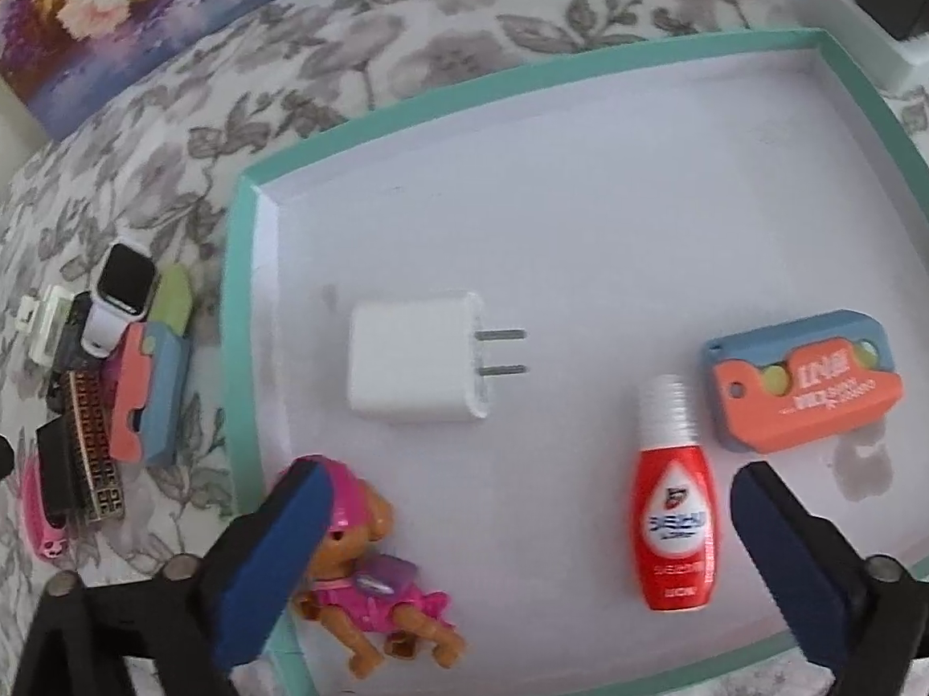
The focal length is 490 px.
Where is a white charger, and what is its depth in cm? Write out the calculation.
Position in the image: (418, 365)
Opposite edges: (434, 297), (438, 420)
Size in the image = √((438 - 434)² + (420 - 297)²) = 123 px
Physical size ≈ 4.0 cm
Distance from the camera = focal length × physical size / size in the image = 490 × 4.0 / 123 = 15.9 cm
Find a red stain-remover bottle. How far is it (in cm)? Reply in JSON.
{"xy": [672, 518], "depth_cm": 13.6}
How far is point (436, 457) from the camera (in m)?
0.17
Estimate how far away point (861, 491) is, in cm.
14.5
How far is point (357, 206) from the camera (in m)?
0.21
